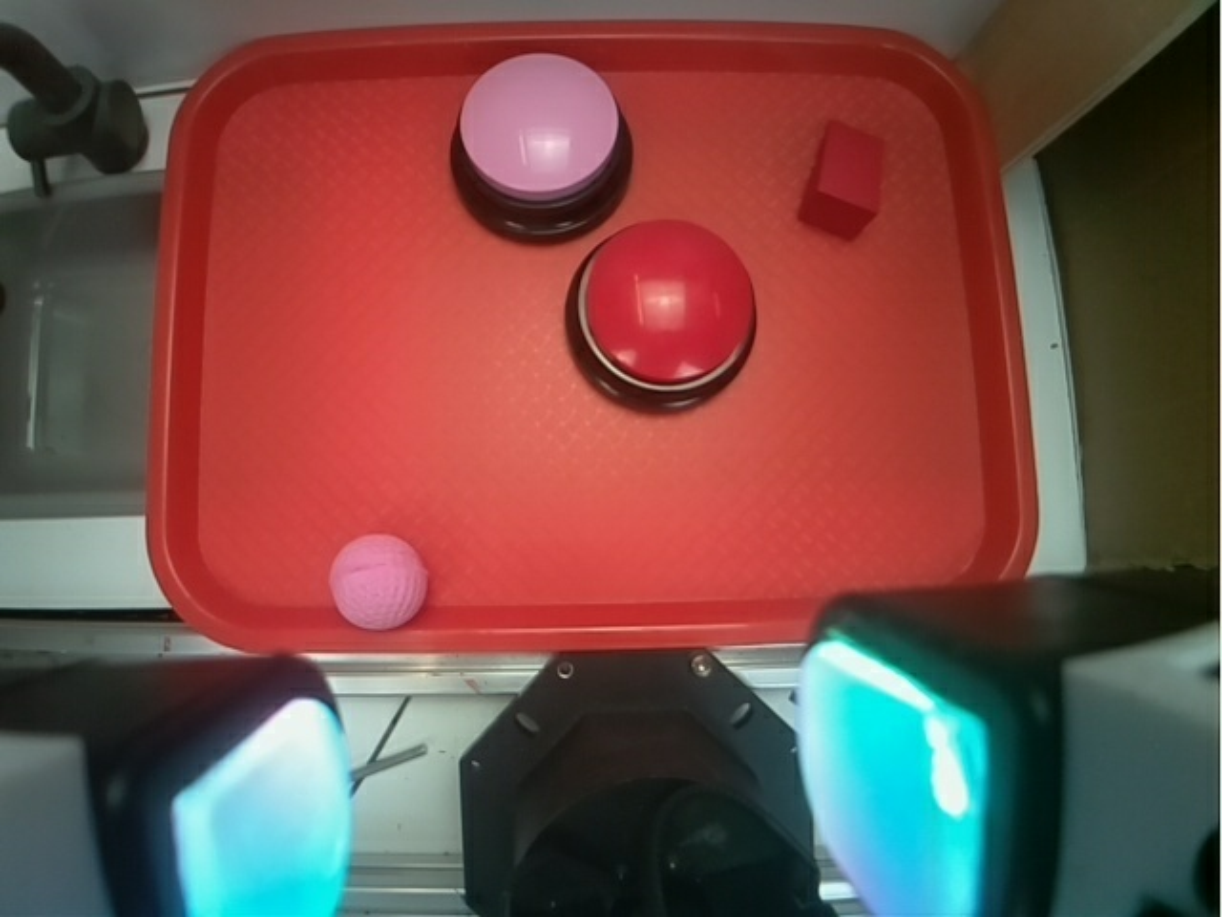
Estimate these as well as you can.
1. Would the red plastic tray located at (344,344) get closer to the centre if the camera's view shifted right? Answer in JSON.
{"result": "no"}
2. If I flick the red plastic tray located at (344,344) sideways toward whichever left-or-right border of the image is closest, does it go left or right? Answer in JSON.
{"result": "left"}
